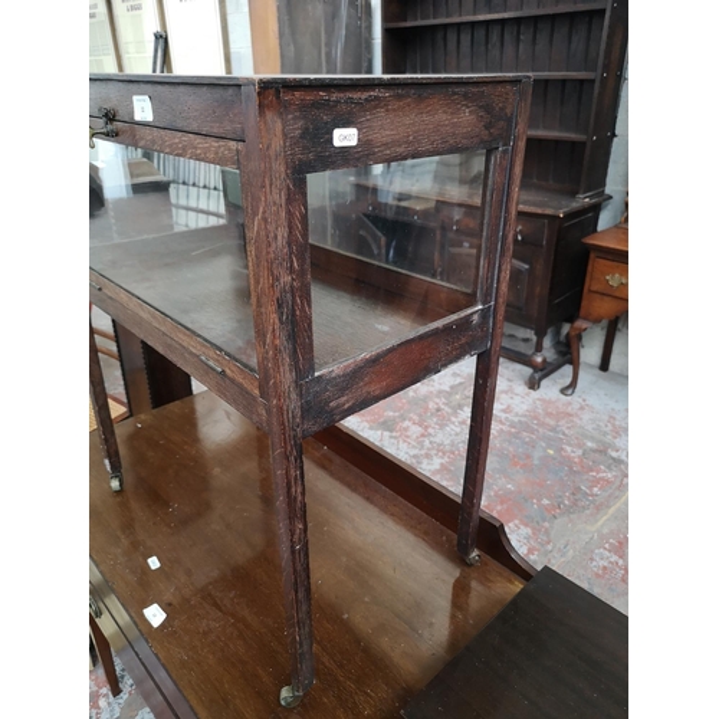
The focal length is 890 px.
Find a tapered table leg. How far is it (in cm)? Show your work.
Position in the image: (294, 565)
Edges: (288, 445), (299, 701)
Size in pixels = sqrt((299 - 288)^2 + (701 - 445)^2) = 256 px
Real size ≈ 29.8 cm
Depth = focal length * real size / size in pixels = 890 * 29.8 / 256 = 103.6 cm
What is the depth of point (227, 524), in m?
1.435
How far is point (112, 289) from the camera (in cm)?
128.6
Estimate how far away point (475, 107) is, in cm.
99.7
